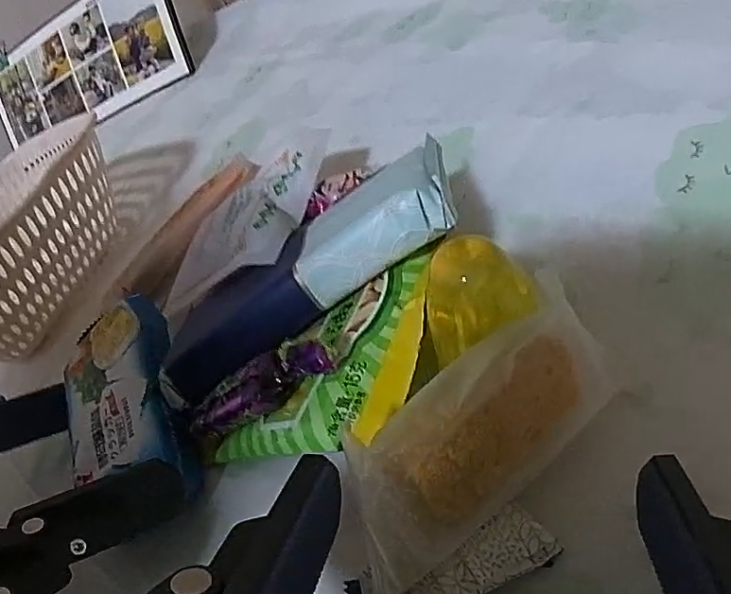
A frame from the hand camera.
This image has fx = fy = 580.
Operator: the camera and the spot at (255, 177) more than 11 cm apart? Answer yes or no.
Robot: yes
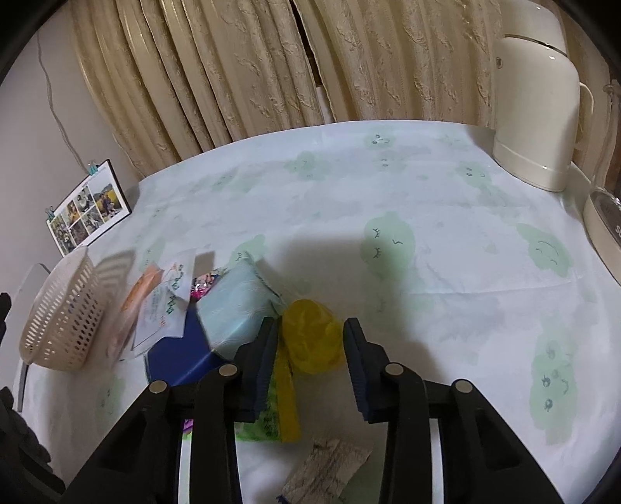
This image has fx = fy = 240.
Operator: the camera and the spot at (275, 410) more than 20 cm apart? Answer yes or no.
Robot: no
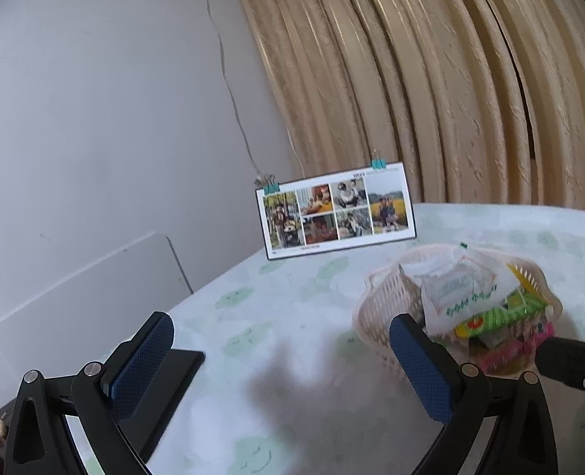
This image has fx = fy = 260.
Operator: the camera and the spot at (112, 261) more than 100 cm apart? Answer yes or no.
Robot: no
